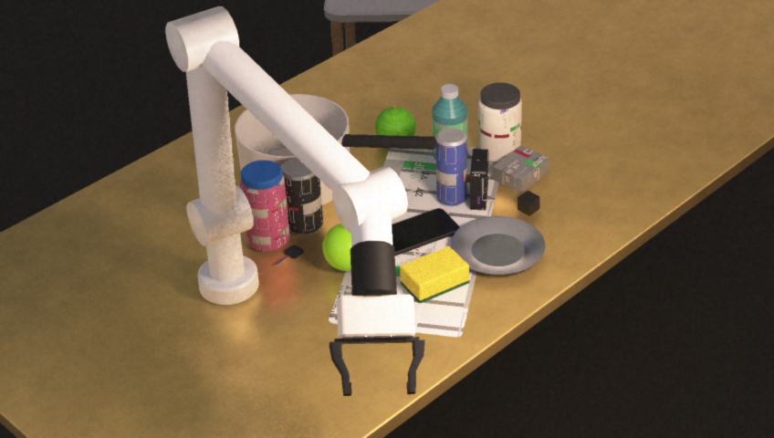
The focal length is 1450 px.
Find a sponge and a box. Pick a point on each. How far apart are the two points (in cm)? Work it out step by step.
Sponge: pixel (434, 275), depth ≈ 231.6 cm
Box: pixel (520, 169), depth ≈ 255.6 cm
Offset in the image plane ≈ 23.8 cm
Depth offset = 255.6 - 231.6 = 24.0 cm
Distance = sqrt(offset in the image plane^2 + depth offset^2) = sqrt(23.8^2 + 24.0^2) = 33.8 cm
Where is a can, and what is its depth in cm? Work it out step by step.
Position in the image: (451, 167)
Edges: (451, 128), (451, 205)
Span in pixels = 205 - 128 = 77 px
Real span ≈ 13.9 cm
Distance = focal length * real span / span in pixels = 1450 * 13.9 / 77 = 261.8 cm
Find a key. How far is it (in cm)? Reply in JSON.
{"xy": [291, 254], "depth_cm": 243.0}
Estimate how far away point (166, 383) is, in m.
2.196
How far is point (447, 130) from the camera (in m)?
2.475
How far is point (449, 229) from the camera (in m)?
2.460
